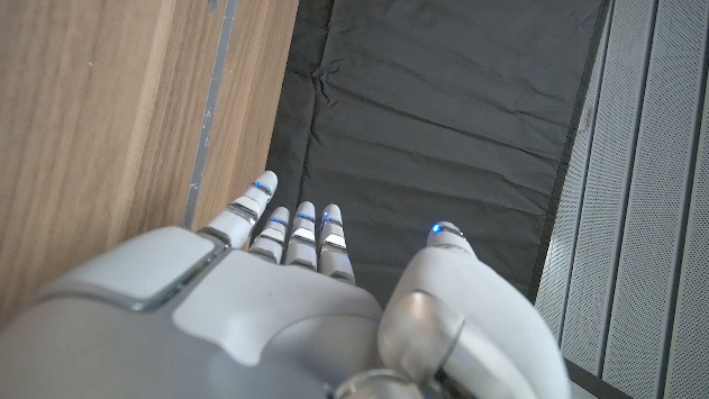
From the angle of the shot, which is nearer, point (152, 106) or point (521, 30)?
point (152, 106)

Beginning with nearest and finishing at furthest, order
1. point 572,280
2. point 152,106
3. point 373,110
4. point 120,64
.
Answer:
point 120,64 → point 152,106 → point 373,110 → point 572,280

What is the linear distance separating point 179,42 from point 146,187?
0.312ft

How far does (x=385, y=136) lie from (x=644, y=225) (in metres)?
1.343

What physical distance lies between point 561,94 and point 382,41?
55.7 centimetres

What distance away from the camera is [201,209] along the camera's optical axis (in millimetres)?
252

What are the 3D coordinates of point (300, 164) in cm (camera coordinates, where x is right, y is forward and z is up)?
(-13.0, 59.3, 7.6)

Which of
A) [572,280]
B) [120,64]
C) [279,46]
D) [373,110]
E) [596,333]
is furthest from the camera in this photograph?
[572,280]

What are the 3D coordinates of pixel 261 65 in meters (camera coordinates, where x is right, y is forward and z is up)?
(-0.132, 0.352, 0.174)

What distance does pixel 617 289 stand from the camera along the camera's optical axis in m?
1.180

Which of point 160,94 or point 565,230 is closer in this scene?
point 160,94

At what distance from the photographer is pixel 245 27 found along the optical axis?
276 mm

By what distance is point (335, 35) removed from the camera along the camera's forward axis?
61.3cm

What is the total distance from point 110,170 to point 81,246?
3.9 centimetres

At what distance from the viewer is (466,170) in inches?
27.95

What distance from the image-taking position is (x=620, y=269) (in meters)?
1.188

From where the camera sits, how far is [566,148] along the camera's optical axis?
2.526 ft

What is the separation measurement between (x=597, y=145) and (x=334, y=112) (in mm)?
1579

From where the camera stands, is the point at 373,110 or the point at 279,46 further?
the point at 373,110

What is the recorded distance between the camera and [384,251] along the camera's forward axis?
66.2cm

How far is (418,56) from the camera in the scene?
2.200ft

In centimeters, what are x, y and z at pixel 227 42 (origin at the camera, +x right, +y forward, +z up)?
(-12.3, 24.1, 14.1)

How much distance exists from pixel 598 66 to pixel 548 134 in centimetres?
118.8
